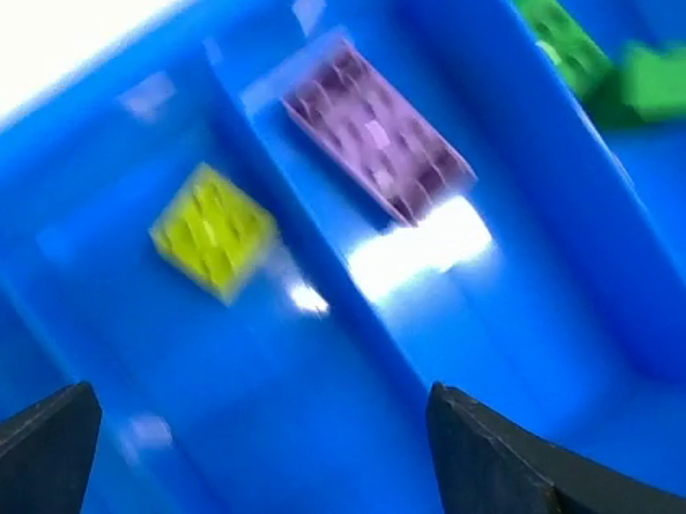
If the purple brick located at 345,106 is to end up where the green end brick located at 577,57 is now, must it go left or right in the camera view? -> right
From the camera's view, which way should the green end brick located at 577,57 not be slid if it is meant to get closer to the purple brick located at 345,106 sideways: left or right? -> right
